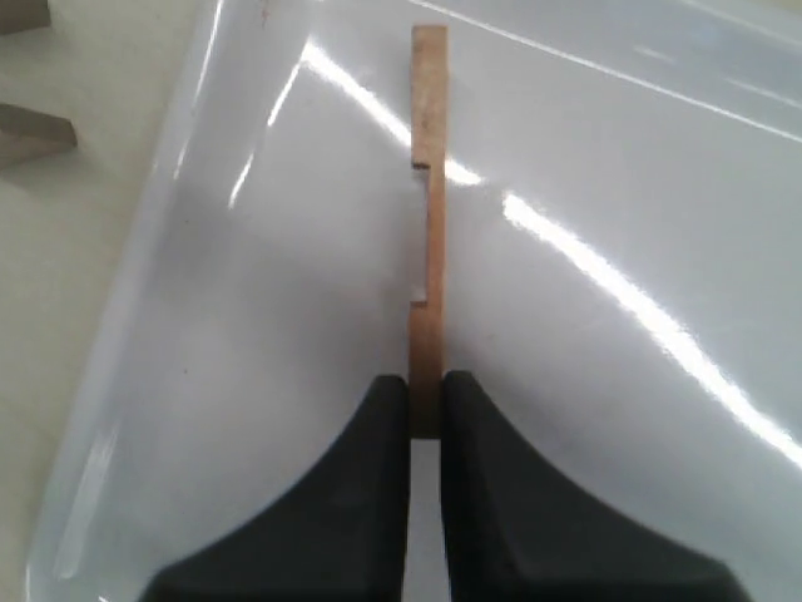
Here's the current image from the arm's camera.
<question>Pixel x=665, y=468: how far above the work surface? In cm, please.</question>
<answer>Its height is 0.0 centimeters.</answer>
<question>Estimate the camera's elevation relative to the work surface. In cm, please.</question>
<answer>It's 14.1 centimeters up.</answer>
